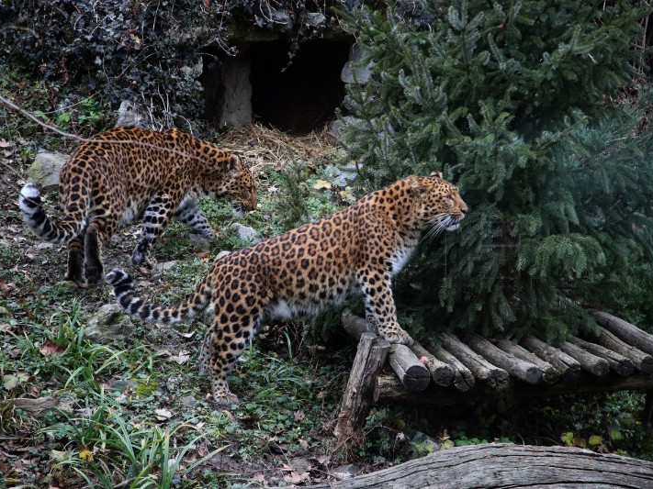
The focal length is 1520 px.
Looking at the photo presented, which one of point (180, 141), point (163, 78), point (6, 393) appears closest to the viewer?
point (6, 393)

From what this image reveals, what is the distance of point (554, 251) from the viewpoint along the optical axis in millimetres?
13590

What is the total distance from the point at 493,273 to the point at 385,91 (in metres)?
2.43

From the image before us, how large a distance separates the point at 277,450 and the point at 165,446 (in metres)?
2.29

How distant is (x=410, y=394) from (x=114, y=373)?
282 cm

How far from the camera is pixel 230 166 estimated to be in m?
20.6

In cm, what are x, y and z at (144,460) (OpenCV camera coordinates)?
(-136, 162, 1138)

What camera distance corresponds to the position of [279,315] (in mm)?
15116

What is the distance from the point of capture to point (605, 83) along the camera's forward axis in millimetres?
14060

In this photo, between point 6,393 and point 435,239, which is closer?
point 6,393

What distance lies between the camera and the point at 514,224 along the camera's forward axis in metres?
14.2

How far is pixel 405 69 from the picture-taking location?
15.4m

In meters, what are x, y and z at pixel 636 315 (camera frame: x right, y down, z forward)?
(3.85, 0.88, 18.84)

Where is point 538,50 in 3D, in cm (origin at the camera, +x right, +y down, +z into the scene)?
(198, -182, 1416)

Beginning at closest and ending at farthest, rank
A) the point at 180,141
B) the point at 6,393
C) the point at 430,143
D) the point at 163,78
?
1. the point at 6,393
2. the point at 430,143
3. the point at 180,141
4. the point at 163,78

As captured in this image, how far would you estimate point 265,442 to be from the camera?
1351cm

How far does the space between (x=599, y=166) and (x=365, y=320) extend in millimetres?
3272

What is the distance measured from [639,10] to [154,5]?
11.5m

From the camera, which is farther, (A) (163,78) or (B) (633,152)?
(A) (163,78)

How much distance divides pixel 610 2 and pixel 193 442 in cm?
1589

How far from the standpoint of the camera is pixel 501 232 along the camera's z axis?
46.8 ft

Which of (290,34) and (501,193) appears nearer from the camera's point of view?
(501,193)

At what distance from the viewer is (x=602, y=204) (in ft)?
48.1
